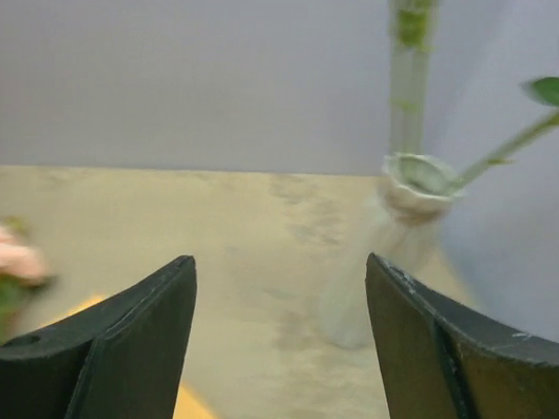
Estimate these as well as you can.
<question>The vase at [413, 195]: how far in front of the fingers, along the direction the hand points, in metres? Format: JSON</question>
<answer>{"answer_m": 0.163}</answer>
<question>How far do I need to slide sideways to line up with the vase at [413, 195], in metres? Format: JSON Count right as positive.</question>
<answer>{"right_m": 0.117}</answer>
